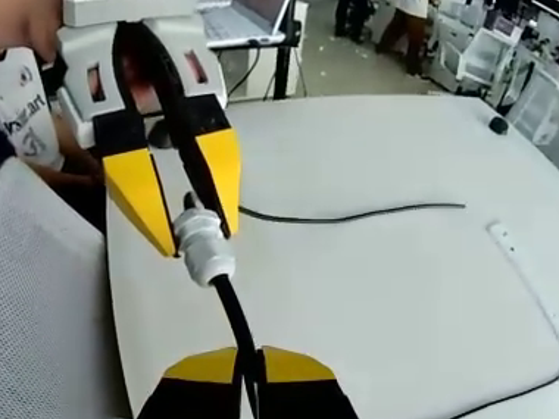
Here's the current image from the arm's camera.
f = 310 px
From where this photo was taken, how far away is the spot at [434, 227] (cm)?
The camera is 44.8cm from the spot at [434, 227].
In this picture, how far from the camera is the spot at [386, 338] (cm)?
31.6cm.
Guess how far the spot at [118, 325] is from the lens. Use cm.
It's 27.9cm away.
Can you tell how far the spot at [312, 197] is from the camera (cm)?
Roughly 45.5cm from the viewpoint.
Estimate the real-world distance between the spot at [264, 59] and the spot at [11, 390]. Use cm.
Approximately 212.8cm.
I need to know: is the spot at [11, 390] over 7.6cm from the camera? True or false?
True.
